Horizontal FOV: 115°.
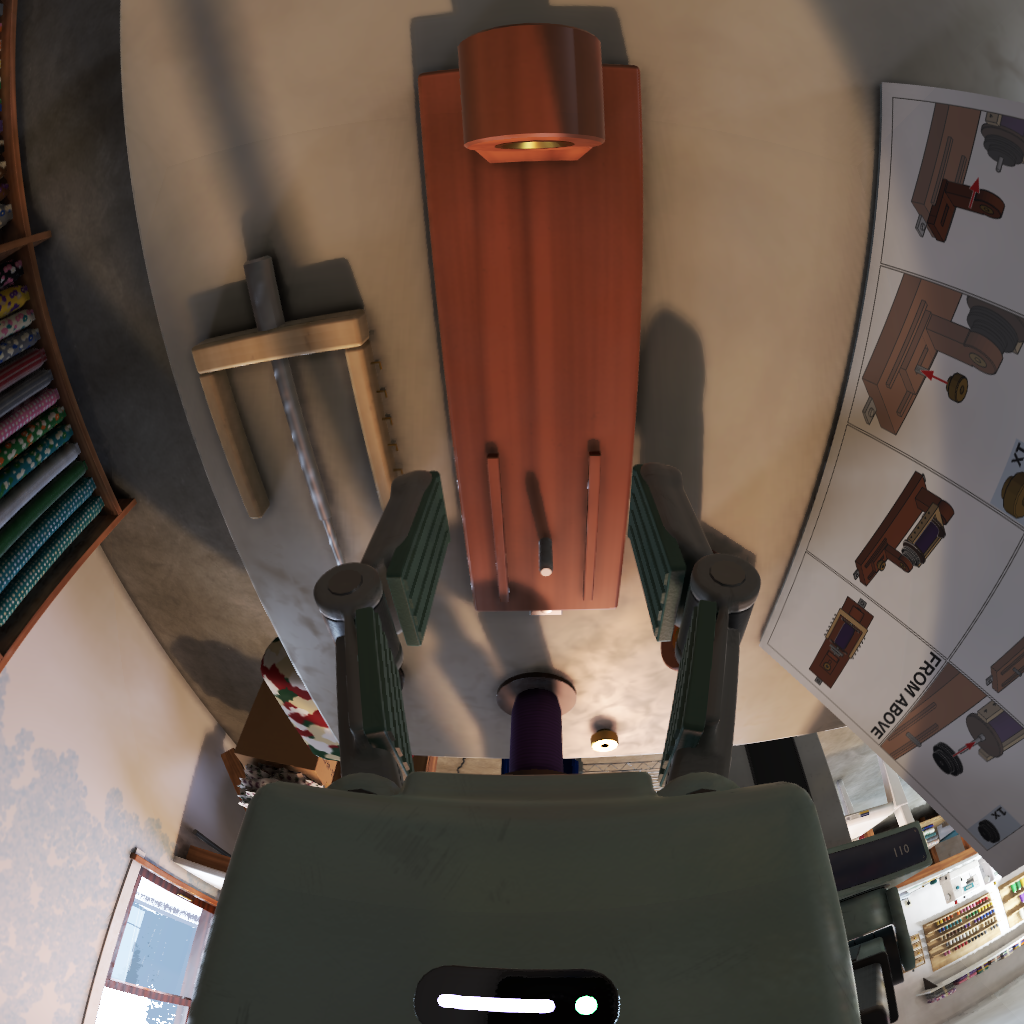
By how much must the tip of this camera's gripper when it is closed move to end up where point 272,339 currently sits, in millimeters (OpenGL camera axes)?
(-137, 98, -109)

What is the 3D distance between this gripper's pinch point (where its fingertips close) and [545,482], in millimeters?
153

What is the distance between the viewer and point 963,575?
211mm

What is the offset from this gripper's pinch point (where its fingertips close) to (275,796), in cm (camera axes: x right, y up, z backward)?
(-3.6, -3.0, 8.5)

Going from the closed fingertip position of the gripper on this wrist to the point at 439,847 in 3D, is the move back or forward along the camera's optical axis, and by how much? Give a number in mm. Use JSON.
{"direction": "back", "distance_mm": 90}

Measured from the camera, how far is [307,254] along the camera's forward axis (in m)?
0.235

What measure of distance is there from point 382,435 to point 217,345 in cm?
11.2

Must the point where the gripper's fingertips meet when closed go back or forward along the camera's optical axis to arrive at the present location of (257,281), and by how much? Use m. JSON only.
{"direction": "forward", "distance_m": 0.091}

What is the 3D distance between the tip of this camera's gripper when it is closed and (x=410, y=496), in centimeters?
3.5

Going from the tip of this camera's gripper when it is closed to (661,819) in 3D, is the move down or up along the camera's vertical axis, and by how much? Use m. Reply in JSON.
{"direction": "down", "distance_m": 0.029}

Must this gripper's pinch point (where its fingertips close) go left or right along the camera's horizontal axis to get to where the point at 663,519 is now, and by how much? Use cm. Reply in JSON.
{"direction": "right", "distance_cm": 2.8}

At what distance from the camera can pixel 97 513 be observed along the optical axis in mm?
1232

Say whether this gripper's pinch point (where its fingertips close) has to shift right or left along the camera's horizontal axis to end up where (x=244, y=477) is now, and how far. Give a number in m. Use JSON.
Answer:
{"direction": "left", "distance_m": 0.179}

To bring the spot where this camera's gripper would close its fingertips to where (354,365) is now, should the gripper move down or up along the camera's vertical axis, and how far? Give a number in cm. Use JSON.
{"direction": "up", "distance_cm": 8.2}

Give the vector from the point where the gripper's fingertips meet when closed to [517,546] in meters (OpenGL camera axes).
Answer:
(-0.003, -0.017, -0.179)

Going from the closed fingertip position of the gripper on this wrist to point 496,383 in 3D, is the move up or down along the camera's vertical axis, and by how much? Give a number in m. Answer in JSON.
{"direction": "up", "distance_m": 0.070}

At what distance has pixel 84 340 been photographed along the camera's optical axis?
3.471 ft

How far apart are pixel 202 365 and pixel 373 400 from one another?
0.109m

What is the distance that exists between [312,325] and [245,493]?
12.7 cm

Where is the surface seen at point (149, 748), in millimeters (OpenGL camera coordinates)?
(-1553, -1013, -1636)
